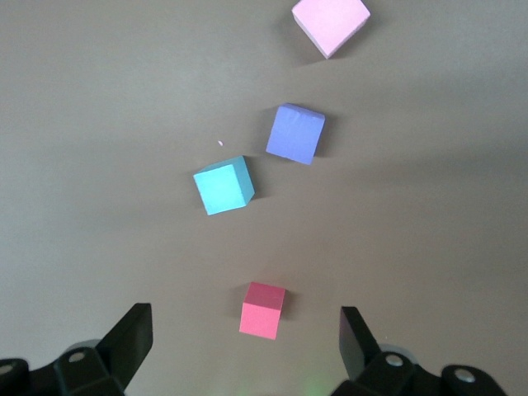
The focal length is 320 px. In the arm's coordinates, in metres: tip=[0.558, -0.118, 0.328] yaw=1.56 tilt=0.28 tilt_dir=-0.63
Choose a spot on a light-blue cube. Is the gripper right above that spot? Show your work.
Light-blue cube: at (223, 186)
Going straight down, the gripper lands at: (295, 175)
Error right in the image ~ -0.094 m
Error up in the image ~ -0.004 m
Image right, in the arm's axes = (cos(yaw), sin(yaw)) = (cos(1.56), sin(1.56)) = (0.011, 1.000)
Image up, in the arm's axes = (-sin(yaw), cos(yaw)) = (-1.000, 0.011)
Move = error right * image right + error up * image up = -0.094 * (0.011, 1.000) + (-0.004) * (-1.000, 0.011) = (0.003, -0.094) m
Goal = tip + move = (0.558, -0.118) + (0.003, -0.094) = (0.561, -0.212) m
Length of the move = sqrt(0.003**2 + (-0.094)**2) = 0.094 m
Lined up (within 0.02 m)? 0.094 >= 0.02, so no
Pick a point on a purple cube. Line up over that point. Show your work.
Purple cube: at (295, 133)
Going straight down, the gripper lands at: (295, 175)
Error right in the image ~ 0.004 m
Error up in the image ~ 0.068 m
Image right, in the arm's axes = (cos(yaw), sin(yaw)) = (cos(1.56), sin(1.56)) = (0.011, 1.000)
Image up, in the arm's axes = (-sin(yaw), cos(yaw)) = (-1.000, 0.011)
Move = error right * image right + error up * image up = 0.004 * (0.011, 1.000) + 0.068 * (-1.000, 0.011) = (-0.068, 0.005) m
Goal = tip + move = (0.558, -0.118) + (-0.068, 0.005) = (0.490, -0.113) m
Length of the move = sqrt((-0.068)**2 + 0.005**2) = 0.068 m
Already lined up (within 0.02 m)? 0.068 >= 0.02, so no
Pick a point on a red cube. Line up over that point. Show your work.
Red cube: at (264, 310)
Going straight down, the gripper lands at: (295, 175)
Error right in the image ~ -0.043 m
Error up in the image ~ -0.205 m
Image right, in the arm's axes = (cos(yaw), sin(yaw)) = (cos(1.56), sin(1.56)) = (0.011, 1.000)
Image up, in the arm's axes = (-sin(yaw), cos(yaw)) = (-1.000, 0.011)
Move = error right * image right + error up * image up = -0.043 * (0.011, 1.000) + (-0.205) * (-1.000, 0.011) = (0.205, -0.045) m
Goal = tip + move = (0.558, -0.118) + (0.205, -0.045) = (0.763, -0.163) m
Length of the move = sqrt(0.205**2 + (-0.045)**2) = 0.210 m
Already lined up (within 0.02 m)? 0.210 >= 0.02, so no
